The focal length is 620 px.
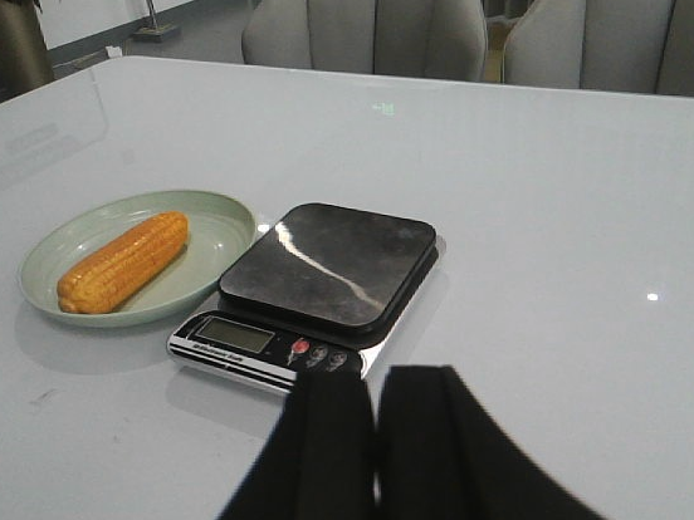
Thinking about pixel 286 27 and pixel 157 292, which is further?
pixel 286 27

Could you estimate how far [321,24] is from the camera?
124.2cm

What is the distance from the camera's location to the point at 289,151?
0.750 meters

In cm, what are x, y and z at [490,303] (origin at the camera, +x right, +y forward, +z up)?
(11.2, 47.9, -3.4)

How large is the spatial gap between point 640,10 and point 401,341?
2.852 ft

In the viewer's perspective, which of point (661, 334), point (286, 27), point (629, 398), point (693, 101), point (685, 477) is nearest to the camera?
point (685, 477)

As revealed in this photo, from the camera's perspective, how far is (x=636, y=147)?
0.682 m

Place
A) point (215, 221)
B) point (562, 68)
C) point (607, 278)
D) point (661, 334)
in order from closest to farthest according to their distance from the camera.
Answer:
point (661, 334)
point (607, 278)
point (215, 221)
point (562, 68)

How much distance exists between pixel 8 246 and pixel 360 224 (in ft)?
1.162

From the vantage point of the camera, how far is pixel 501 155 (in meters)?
0.693

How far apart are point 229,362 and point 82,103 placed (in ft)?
2.297

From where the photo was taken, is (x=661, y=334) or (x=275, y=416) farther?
(x=661, y=334)

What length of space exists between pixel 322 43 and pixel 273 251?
87.6cm

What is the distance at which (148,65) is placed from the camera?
1102mm

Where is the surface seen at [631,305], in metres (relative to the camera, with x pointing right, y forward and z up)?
(0.214, 0.465, -0.034)

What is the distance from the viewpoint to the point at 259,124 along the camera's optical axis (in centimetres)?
82.7

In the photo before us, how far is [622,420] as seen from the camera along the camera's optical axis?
0.380m

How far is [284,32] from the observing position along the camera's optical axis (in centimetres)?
122.9

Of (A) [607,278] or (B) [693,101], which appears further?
(B) [693,101]

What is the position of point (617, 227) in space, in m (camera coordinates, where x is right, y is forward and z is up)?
(0.243, 0.552, 0.029)

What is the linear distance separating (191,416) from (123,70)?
84.8cm

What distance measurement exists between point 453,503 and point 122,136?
839 millimetres

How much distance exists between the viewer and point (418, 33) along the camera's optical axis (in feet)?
3.855
